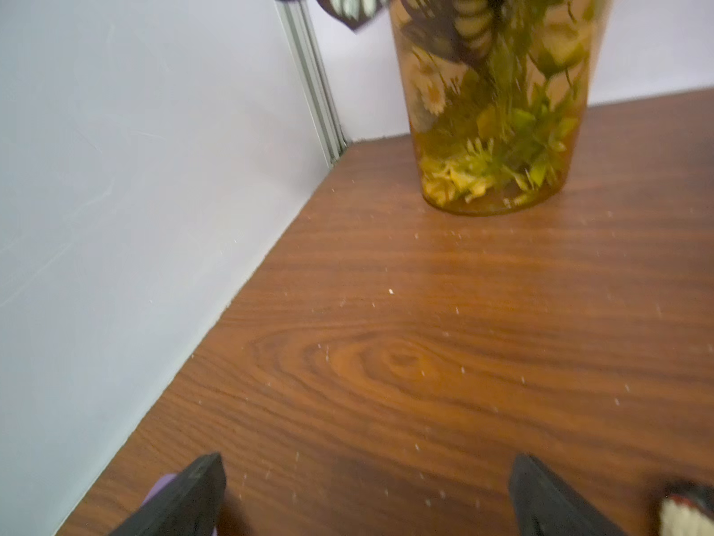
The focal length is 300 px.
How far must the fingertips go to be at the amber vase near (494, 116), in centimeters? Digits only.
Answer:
25.3
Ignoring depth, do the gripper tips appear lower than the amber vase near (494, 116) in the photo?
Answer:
yes
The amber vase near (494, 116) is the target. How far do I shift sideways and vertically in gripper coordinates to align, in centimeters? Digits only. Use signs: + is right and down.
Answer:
(10.7, -9.5)
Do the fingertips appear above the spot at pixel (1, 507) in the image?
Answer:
yes
